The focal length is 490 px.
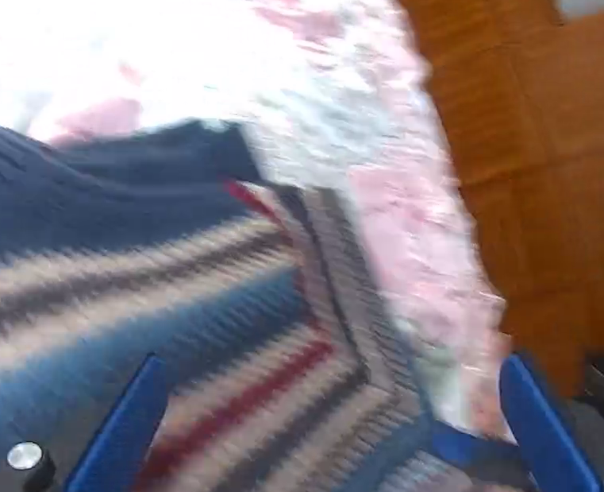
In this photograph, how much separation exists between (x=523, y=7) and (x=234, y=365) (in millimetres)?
1454

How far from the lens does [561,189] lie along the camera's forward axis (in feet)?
4.101

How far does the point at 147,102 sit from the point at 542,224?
51.70 inches

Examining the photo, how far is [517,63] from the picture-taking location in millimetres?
1263

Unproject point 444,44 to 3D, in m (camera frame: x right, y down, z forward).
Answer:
(0.435, -0.623, 1.378)

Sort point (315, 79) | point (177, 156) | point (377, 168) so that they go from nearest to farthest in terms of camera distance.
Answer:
point (177, 156) → point (315, 79) → point (377, 168)

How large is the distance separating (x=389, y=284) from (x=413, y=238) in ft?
0.257

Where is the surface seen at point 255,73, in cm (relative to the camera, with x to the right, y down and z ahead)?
(-3.1, -11.1, 30.1)

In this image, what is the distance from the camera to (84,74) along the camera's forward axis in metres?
0.214

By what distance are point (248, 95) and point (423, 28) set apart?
132.5 cm

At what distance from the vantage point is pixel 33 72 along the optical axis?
0.192 meters

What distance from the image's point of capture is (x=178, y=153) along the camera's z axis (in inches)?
8.86

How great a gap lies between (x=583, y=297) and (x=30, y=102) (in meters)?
1.438

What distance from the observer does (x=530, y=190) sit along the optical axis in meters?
1.302

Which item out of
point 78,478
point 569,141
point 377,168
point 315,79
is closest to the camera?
point 78,478

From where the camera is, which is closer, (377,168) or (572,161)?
(377,168)

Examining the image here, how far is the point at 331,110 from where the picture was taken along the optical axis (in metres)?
0.362

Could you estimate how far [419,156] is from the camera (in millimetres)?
496

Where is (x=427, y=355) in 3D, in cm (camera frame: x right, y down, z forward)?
(10.8, 9.6, 40.7)

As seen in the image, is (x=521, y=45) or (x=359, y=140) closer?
(x=359, y=140)

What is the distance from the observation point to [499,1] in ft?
4.126

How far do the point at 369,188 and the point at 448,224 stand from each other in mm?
169

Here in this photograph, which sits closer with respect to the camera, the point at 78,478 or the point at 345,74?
the point at 78,478
